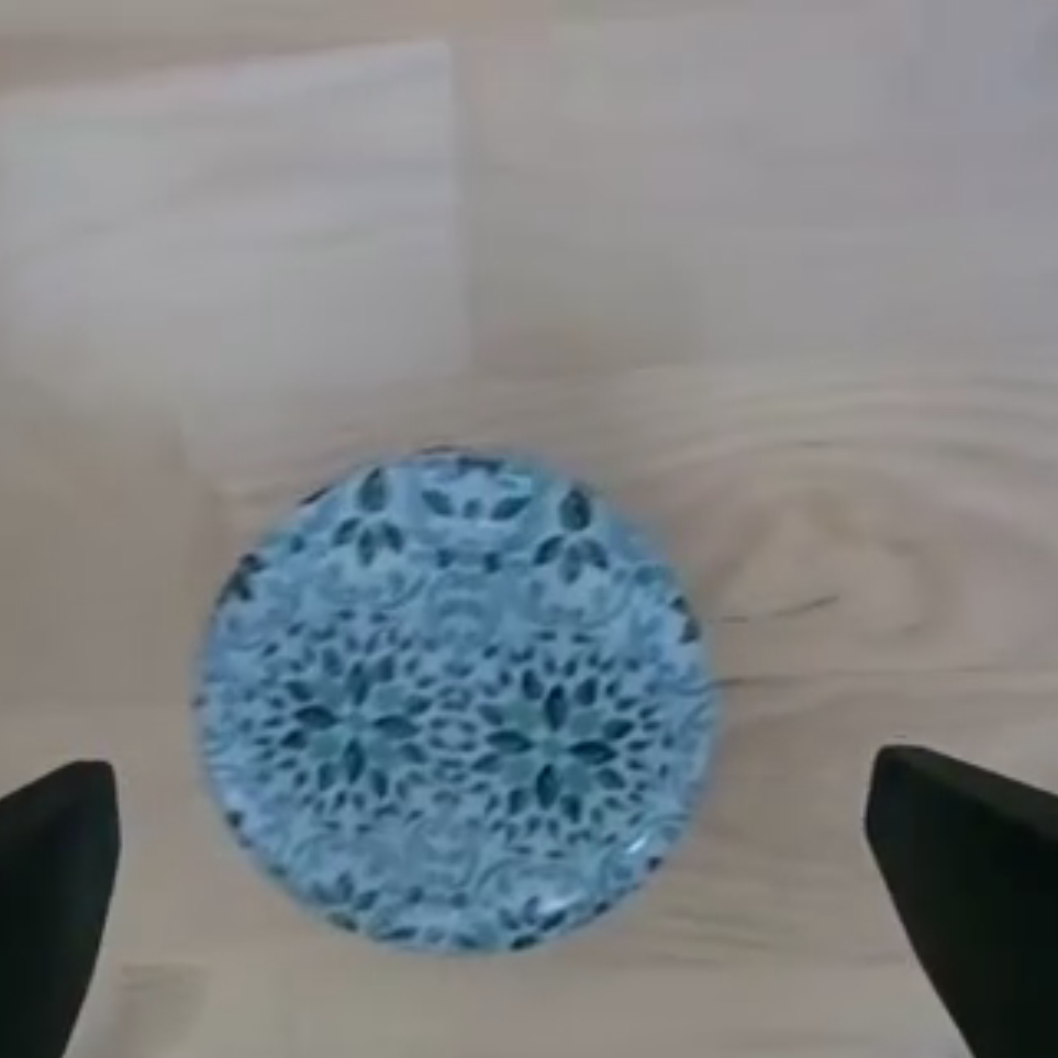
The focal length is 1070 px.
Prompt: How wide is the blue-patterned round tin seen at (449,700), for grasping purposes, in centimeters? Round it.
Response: 6cm.

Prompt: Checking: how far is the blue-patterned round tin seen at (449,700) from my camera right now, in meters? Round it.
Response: 0.13m.

